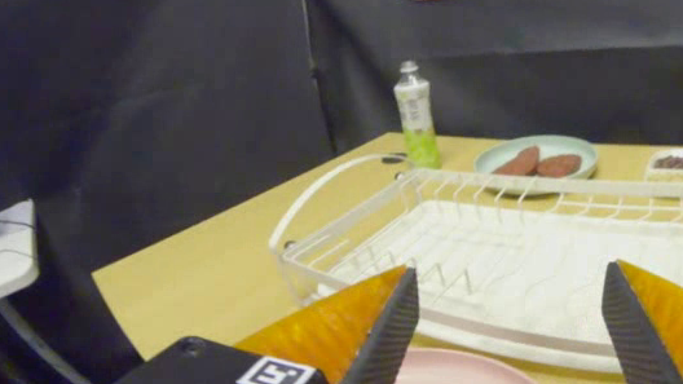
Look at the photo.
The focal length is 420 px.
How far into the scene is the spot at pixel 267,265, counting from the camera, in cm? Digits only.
52

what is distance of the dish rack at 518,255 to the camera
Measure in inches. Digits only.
16

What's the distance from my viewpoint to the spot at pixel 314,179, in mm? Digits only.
806

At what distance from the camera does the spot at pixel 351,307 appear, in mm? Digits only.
133

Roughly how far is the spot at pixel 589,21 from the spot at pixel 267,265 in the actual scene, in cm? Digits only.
76

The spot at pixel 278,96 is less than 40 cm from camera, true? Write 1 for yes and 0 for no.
0

